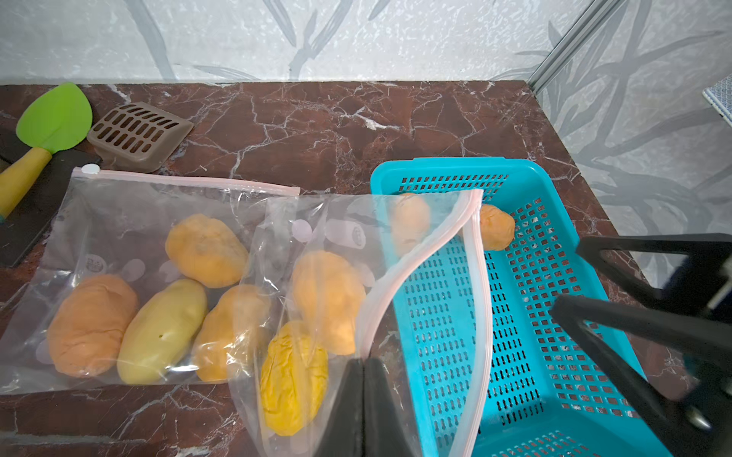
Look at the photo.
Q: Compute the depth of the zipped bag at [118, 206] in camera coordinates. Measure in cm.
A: Approx. 30.8 cm.
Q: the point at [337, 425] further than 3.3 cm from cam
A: Yep.
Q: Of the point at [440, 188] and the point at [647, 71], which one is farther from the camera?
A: The point at [647, 71].
